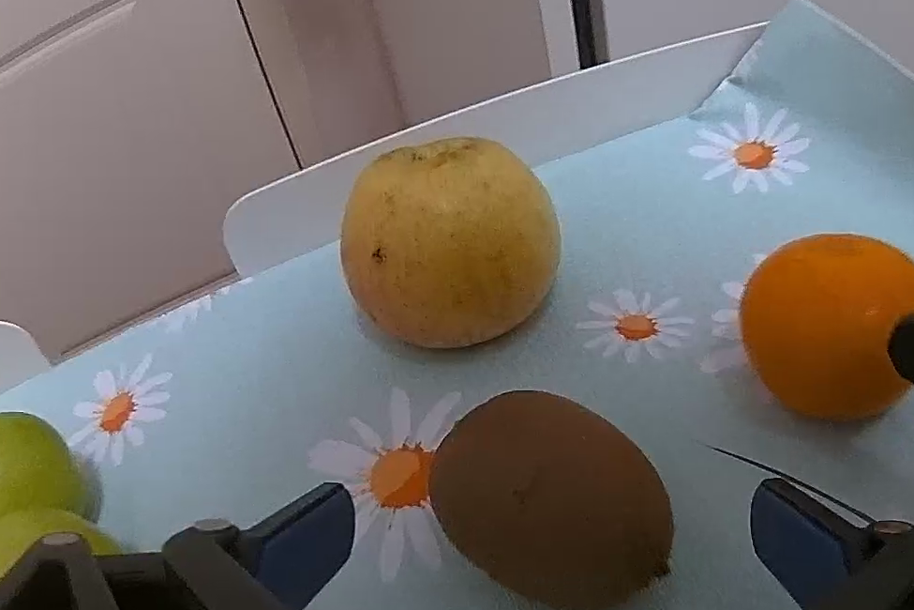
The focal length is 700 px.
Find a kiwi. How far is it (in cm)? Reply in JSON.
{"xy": [540, 488], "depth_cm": 15.4}
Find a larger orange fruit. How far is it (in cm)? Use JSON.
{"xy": [821, 311], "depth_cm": 17.3}
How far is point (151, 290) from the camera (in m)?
1.157
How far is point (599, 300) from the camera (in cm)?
24.5
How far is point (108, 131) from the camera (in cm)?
94.2
